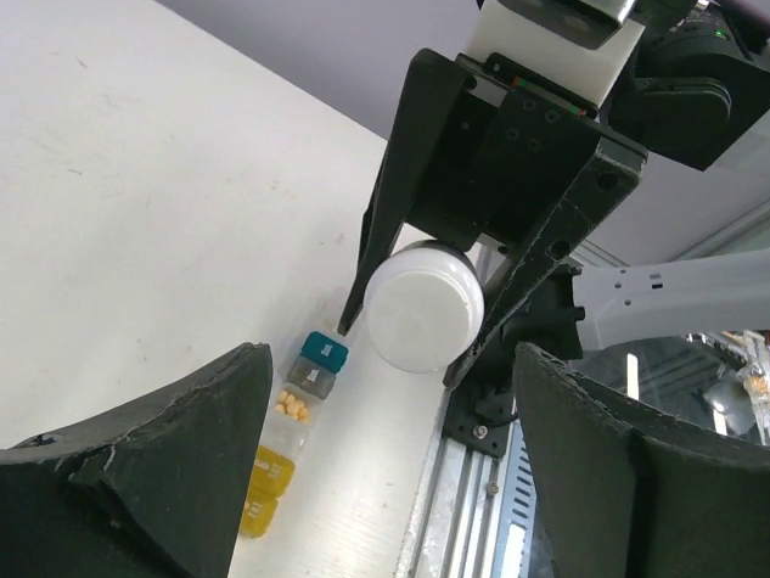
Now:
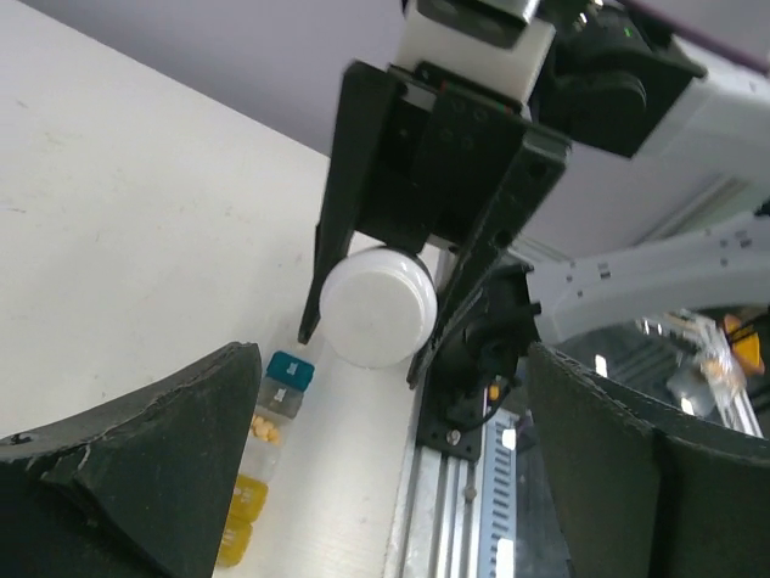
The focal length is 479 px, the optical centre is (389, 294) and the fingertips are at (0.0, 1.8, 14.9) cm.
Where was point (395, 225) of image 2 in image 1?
[447, 219]
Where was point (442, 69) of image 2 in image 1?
[515, 64]
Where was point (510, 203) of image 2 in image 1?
[573, 213]
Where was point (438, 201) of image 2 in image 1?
[493, 204]
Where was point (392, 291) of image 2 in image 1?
[440, 294]
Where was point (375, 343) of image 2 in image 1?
[416, 347]
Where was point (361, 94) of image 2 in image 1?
[427, 84]
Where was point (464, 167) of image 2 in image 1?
[523, 172]
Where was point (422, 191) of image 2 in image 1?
[478, 193]
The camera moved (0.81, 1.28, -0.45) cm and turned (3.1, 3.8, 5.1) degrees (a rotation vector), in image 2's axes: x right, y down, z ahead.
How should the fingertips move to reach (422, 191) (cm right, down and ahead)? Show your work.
Same point in image 1: (478, 193)
Lens distortion: small
Without the rotation = (478, 193) rotated by (-3.1, -3.8, -5.1) degrees = (437, 215)
Parallax in y = 215 - 191 = 24 px
Pixels from centre = 215 - 294 = -79 px
Depth = (focal length * move down - pixels from centre * move ahead) / parallax = (479 * 1.28 - (-79) * (-0.45)) / 24 = (613.12 - 35.55) / 24 = 577.57 / 24 = 24.1 cm
Right of the camera = (x - centre x) * depth / focal length = (422 - 389) * 24.1 / 479 = 1.7 cm
Down from the camera = (y - centre y) * depth / focal length = (191 - 294) * 24.1 / 479 = -5.2 cm
From the fingertips = (right, down, depth) - fingertips = (1.7, -5.2, 24.1) - (0.0, 1.8, 14.9) = (1.7, -7.0, 9.2) cm
Would the fingertips close on that exact spot? no
